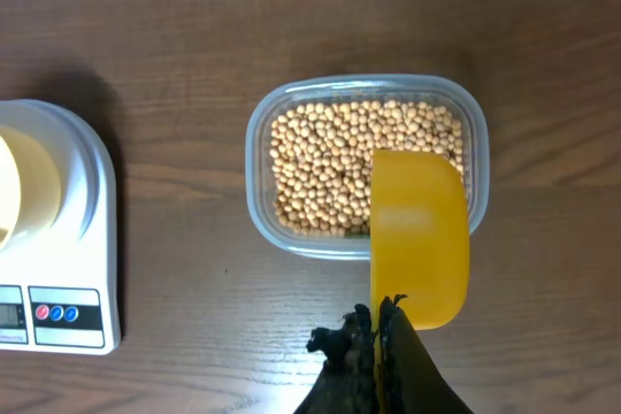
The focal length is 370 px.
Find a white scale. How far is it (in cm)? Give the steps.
Position in the image: (60, 266)
Edges: (60, 107), (60, 352)
Apparent span = 352 - 107 = 245 px
Actual span ≈ 21.6 cm
Depth = focal length · actual span / apparent span = 370 · 21.6 / 245 = 32.6 cm
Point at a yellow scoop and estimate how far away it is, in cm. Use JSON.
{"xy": [420, 231], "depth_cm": 11.0}
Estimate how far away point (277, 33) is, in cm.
32.1
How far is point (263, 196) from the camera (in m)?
0.258
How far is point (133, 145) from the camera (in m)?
0.335
